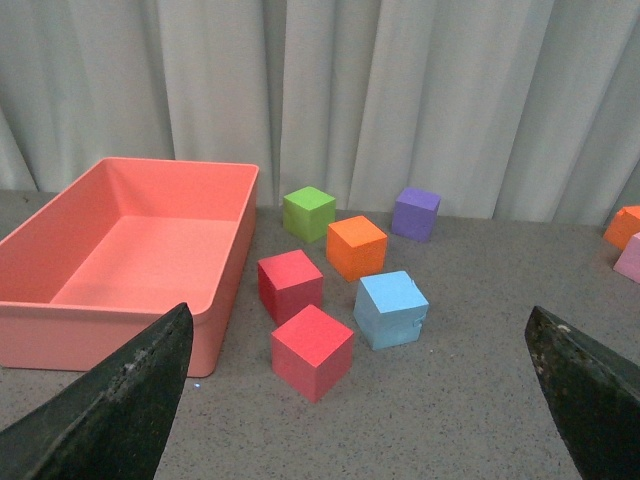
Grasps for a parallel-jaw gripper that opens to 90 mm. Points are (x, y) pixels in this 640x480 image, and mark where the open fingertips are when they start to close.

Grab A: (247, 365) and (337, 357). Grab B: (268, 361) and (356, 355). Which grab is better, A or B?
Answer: B

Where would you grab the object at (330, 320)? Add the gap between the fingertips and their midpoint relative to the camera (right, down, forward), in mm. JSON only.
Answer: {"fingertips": [[267, 353], [355, 354]], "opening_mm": 90, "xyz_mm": [-8, 111, 409]}

